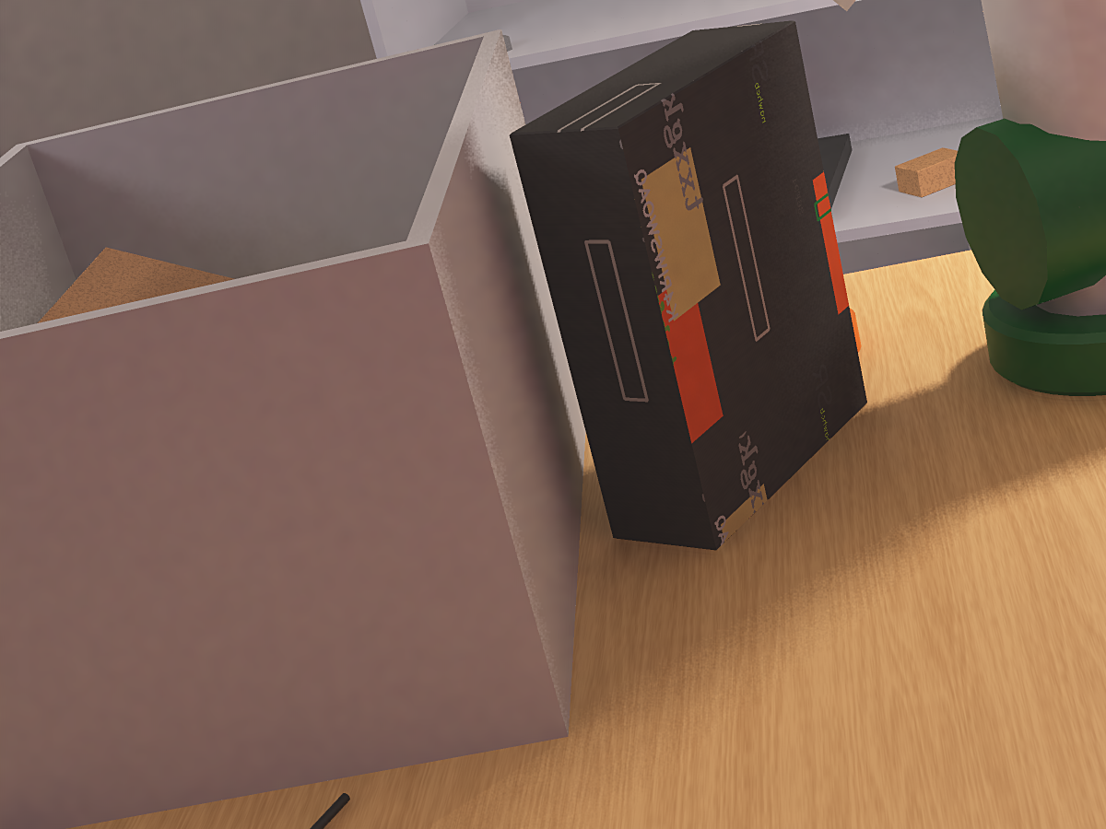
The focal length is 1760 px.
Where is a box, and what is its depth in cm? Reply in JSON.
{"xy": [695, 279], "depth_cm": 82.0}
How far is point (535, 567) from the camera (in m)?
0.74
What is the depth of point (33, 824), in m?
0.76
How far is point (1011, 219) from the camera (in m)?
0.89
